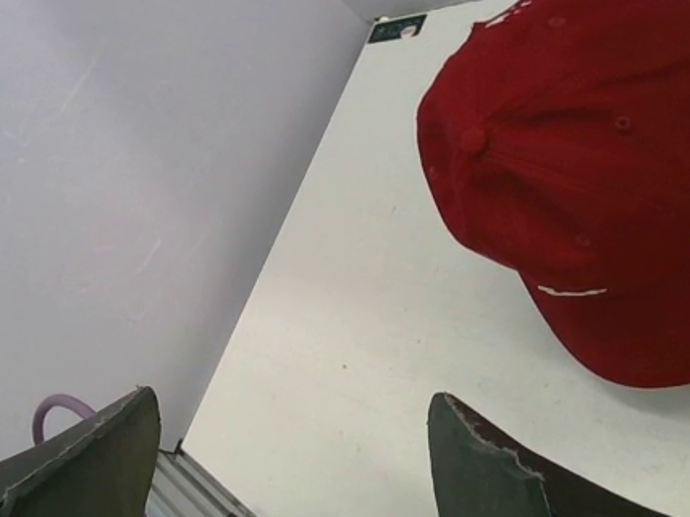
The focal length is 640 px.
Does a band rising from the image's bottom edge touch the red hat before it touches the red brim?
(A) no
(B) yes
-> (A) no
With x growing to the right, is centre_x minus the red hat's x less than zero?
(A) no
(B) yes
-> (B) yes
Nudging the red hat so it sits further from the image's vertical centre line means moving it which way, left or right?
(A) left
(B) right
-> (B) right
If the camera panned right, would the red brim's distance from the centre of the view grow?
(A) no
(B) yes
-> (A) no
